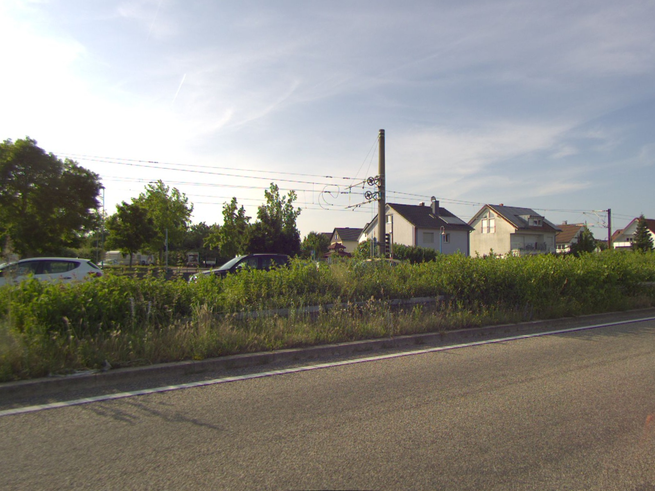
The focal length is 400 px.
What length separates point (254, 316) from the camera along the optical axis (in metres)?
6.09

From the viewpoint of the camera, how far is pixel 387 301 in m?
7.57

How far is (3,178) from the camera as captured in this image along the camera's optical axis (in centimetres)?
2434

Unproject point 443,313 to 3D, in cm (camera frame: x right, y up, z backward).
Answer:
(211, -119, -726)

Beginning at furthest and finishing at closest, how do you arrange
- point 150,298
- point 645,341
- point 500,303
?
point 500,303
point 645,341
point 150,298

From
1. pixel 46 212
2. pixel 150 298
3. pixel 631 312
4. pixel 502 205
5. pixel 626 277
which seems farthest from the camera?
pixel 502 205

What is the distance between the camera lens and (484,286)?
8.38m

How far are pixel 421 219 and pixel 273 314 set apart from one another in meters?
49.4

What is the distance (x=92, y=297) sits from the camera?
5405 mm

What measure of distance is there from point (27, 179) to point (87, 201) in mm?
3712

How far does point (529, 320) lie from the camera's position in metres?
7.93

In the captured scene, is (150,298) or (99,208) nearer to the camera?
(150,298)

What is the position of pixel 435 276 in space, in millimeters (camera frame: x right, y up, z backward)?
(2175, -602, -8035)

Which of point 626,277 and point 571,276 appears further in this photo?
point 626,277

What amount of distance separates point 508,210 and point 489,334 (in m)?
64.9

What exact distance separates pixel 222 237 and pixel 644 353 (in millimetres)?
51261

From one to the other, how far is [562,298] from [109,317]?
9166 mm

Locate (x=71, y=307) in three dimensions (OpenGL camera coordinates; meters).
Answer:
(-3.22, -0.74, -5.14)

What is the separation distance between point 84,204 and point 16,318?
28158 millimetres

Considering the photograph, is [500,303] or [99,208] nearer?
[500,303]

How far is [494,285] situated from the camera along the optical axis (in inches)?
331

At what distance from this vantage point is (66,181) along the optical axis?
89.5ft

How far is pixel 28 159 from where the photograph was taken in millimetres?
25208
